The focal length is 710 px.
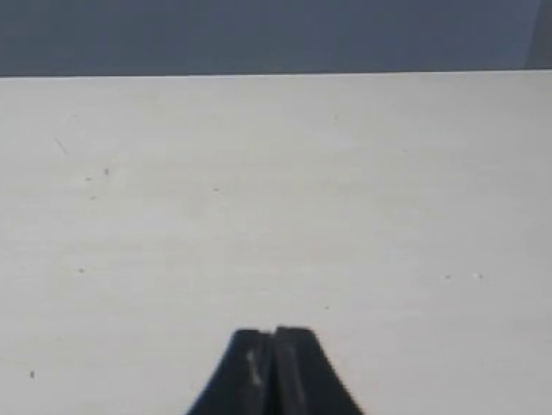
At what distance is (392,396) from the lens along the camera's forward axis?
35.3 cm

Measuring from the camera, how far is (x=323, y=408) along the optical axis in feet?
0.295

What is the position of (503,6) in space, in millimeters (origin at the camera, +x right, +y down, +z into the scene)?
(313, -277, 973)

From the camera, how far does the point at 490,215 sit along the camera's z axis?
0.489 meters

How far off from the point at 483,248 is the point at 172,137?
0.259 metres

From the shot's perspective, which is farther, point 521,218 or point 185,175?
point 185,175

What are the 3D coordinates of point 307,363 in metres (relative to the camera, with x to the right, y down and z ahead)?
(0.005, 0.022, 0.102)

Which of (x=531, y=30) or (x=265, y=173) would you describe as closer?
(x=265, y=173)

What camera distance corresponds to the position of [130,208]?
0.486 meters

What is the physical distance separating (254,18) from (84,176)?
468 millimetres

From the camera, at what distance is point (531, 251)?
456mm

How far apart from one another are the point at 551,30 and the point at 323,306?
76.7 centimetres

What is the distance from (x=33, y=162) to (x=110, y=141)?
6.1 cm

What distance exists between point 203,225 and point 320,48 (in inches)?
21.49

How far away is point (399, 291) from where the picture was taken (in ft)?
1.375

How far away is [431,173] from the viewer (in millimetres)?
534

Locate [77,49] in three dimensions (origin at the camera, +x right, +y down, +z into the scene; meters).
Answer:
(-0.250, -0.198, 0.891)

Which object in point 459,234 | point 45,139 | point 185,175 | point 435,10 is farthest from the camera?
point 435,10

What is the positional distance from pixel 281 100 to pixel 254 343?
540 mm

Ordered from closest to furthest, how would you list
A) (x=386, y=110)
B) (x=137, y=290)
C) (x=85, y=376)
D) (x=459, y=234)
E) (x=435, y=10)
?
1. (x=85, y=376)
2. (x=137, y=290)
3. (x=459, y=234)
4. (x=386, y=110)
5. (x=435, y=10)

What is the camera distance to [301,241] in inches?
18.06

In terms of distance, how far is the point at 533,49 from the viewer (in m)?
1.019

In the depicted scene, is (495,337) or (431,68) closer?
(495,337)
